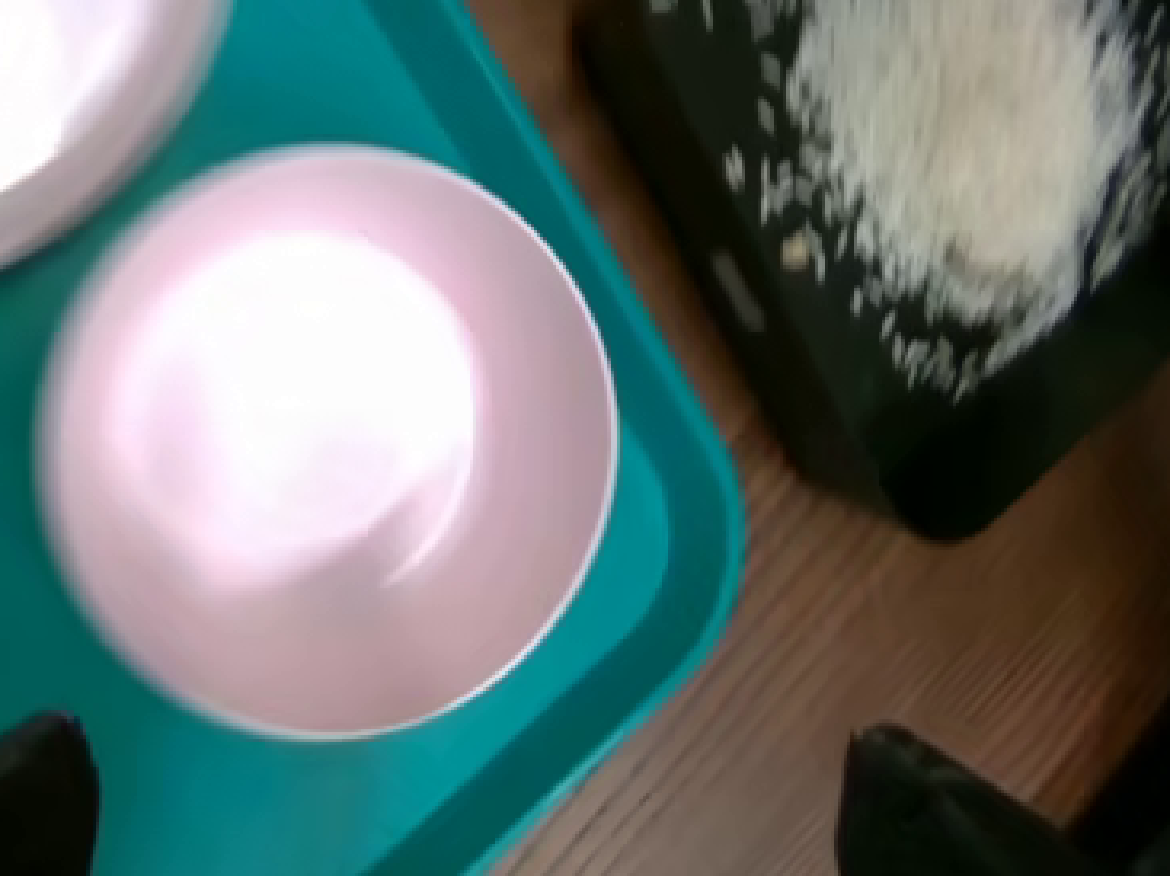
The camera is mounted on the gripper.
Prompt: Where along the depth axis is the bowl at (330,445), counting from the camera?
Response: 9.5 inches

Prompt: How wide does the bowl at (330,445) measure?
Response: 4.9 inches

